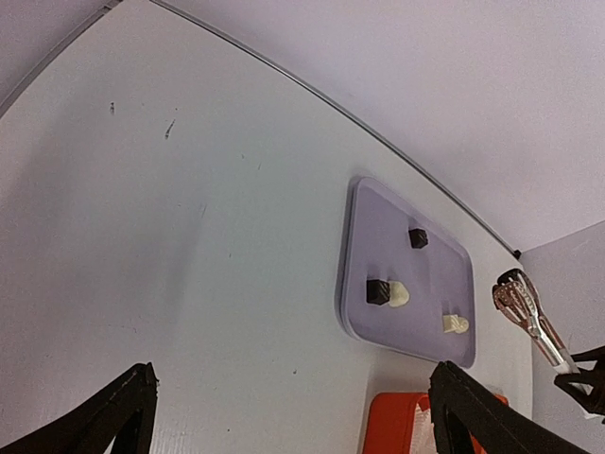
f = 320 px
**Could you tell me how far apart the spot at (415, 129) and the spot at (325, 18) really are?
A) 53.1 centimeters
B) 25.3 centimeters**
B) 25.3 centimeters

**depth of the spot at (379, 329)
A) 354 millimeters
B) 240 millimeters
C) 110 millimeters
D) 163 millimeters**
A) 354 millimeters

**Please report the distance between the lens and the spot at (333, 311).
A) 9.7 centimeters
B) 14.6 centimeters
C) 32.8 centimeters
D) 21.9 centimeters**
C) 32.8 centimeters

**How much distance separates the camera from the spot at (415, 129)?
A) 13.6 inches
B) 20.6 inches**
B) 20.6 inches

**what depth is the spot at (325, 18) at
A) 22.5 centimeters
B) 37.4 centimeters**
B) 37.4 centimeters

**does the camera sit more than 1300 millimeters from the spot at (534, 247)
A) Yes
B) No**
B) No

